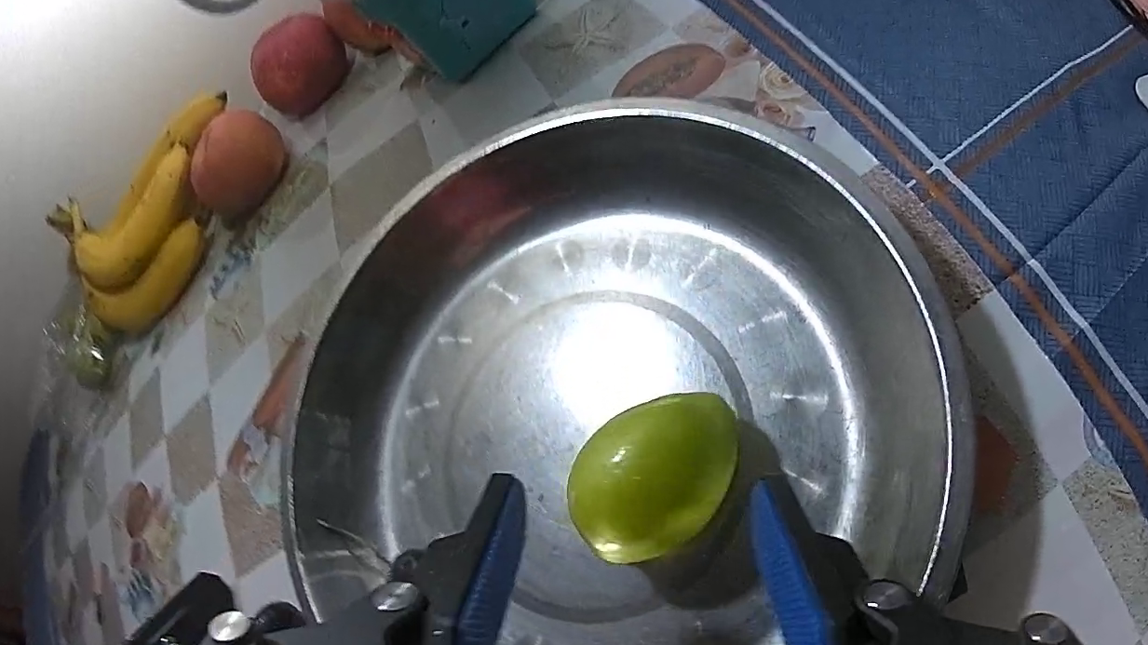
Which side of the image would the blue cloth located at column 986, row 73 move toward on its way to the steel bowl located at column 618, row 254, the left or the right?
Left.
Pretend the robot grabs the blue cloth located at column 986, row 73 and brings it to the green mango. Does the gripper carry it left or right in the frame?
Left.
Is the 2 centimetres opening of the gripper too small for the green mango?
Yes.
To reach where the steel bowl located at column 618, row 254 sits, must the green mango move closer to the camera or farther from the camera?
Farther.
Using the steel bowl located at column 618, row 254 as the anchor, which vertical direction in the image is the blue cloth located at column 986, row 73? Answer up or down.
Up.
